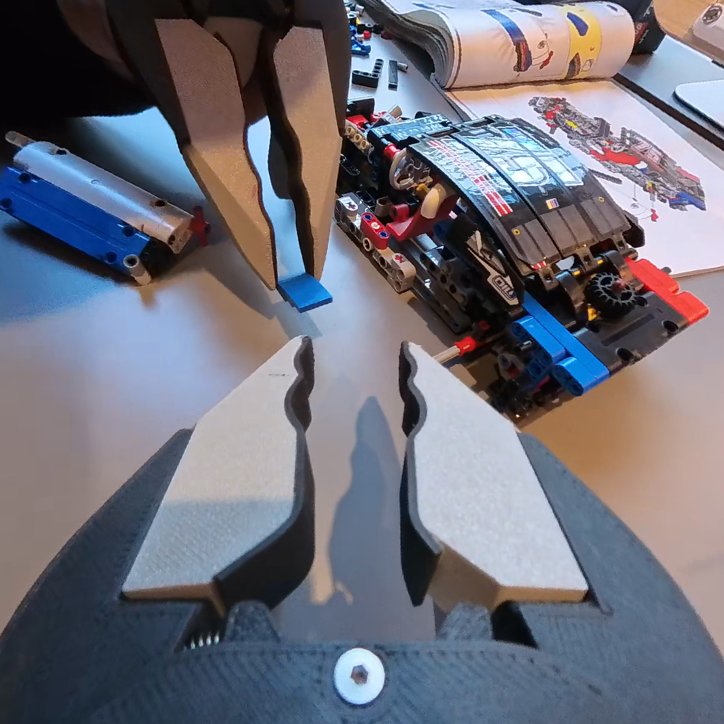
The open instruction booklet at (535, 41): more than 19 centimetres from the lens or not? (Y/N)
Y
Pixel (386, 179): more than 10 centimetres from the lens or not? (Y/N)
Y
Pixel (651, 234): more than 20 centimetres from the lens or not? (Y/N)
Y
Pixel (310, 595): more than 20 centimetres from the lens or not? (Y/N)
N
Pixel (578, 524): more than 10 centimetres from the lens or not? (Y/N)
N
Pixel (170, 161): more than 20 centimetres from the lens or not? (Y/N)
Y
